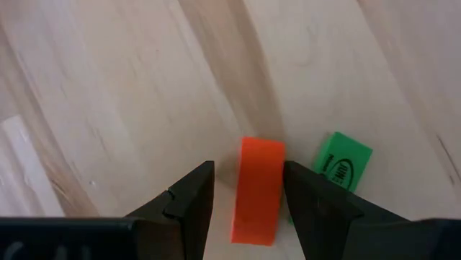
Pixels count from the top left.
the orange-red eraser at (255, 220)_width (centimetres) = 1.9
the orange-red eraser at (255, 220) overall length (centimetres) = 4.6
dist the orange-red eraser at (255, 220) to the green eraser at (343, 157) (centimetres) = 4.9
